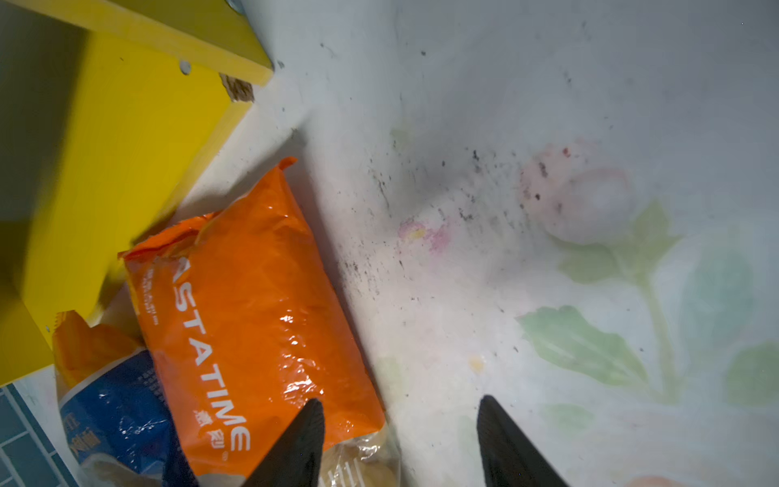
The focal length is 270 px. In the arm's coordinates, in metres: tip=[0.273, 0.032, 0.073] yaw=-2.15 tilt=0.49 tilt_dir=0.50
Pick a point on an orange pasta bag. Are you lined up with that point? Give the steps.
Orange pasta bag: at (250, 340)
Spot straight below the gripper: (439, 327)
Error right in the image: about -0.084 m
Error up in the image: about -0.002 m
Image right, in the arm's axes = (cos(yaw), sin(yaw)) = (cos(-2.15), sin(-2.15)) = (-0.547, -0.837)
Image up, in the arm's axes = (-sin(yaw), cos(yaw)) = (0.837, -0.547)
Move = error right * image right + error up * image up = -0.084 * (-0.547, -0.837) + (-0.002) * (0.837, -0.547) = (0.044, 0.071) m
Target = tip + move = (0.273, 0.032) + (0.044, 0.071) = (0.317, 0.103) m
Length of the move = sqrt(0.044^2 + 0.071^2) = 0.084 m
Lined up (within 0.02 m)? 0.084 >= 0.02, so no
